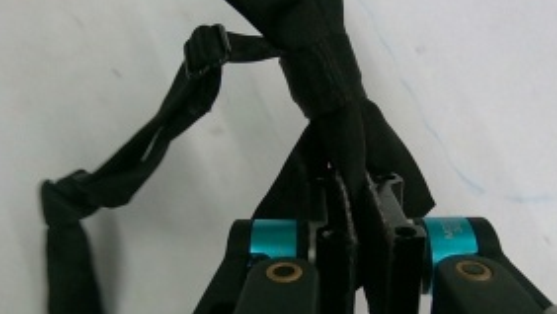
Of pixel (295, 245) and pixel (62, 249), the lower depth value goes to pixel (295, 245).
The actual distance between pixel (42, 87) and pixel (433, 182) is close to 6 inches.
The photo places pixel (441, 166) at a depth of 6 inches.
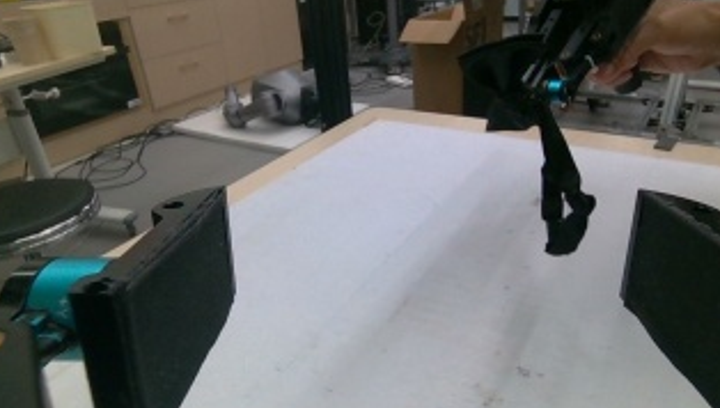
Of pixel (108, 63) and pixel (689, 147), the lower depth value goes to pixel (689, 147).
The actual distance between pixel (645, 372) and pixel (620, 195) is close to 9 inches.
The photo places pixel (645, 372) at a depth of 12 inches.
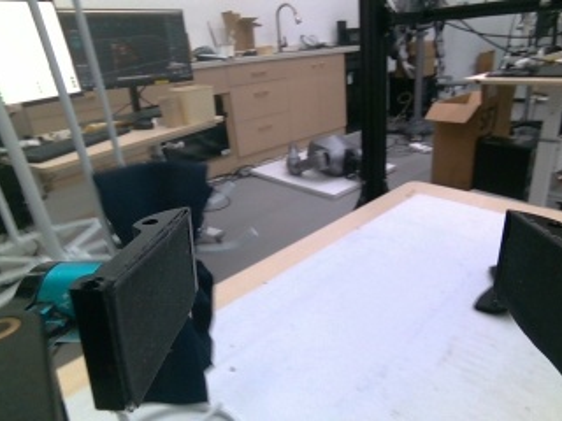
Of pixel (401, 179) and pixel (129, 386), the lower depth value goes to pixel (129, 386).
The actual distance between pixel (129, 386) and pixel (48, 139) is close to 68 inches.
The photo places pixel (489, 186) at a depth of 86 inches.
